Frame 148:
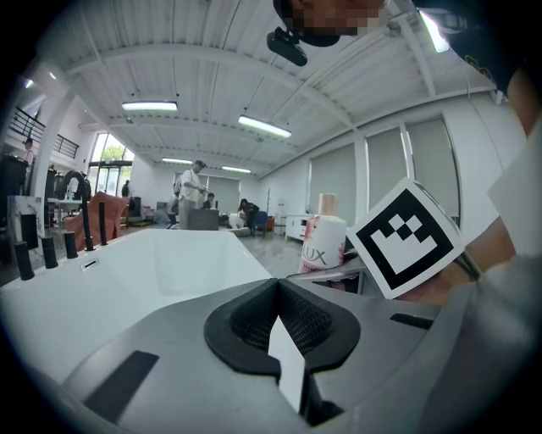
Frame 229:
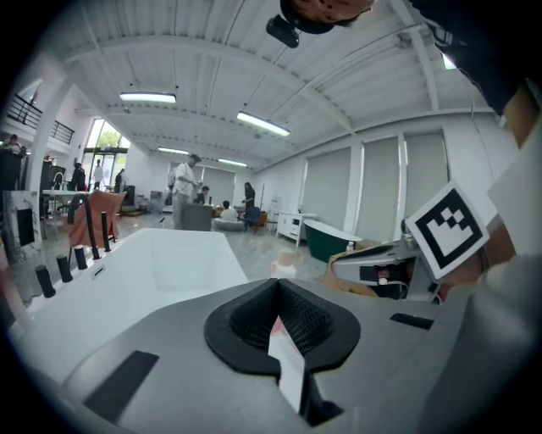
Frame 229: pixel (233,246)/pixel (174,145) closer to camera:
pixel (233,246)
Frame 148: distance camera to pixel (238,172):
4.95 m
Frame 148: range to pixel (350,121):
2.09 m
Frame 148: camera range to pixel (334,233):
0.16 m
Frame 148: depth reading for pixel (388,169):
1.77 m
